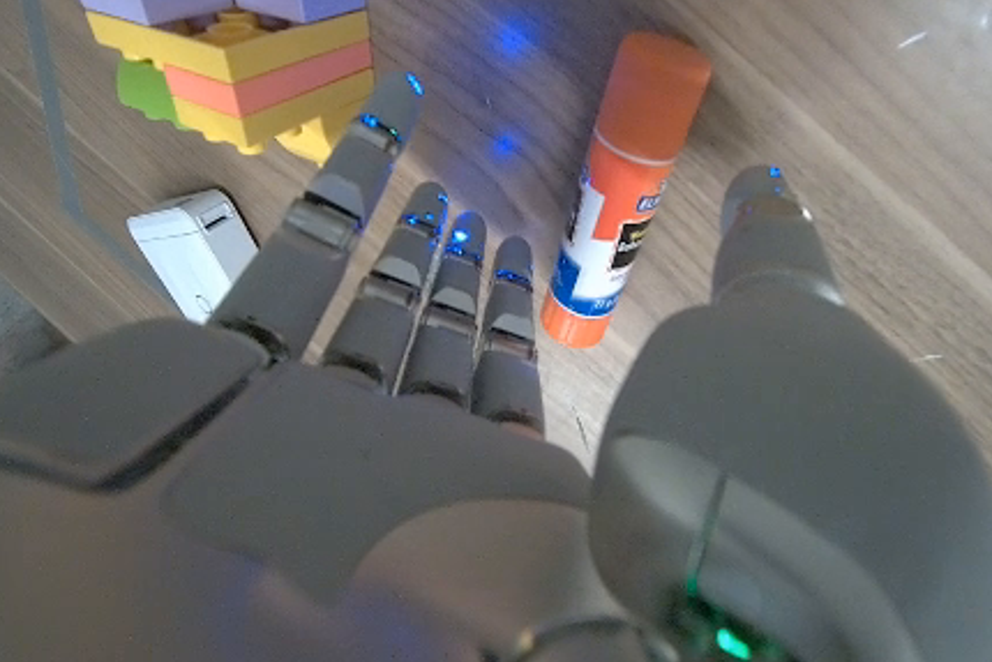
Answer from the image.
Operator: Can u tell how long the glue stick at x=610, y=231 is
Robot: ~0.104 metres.
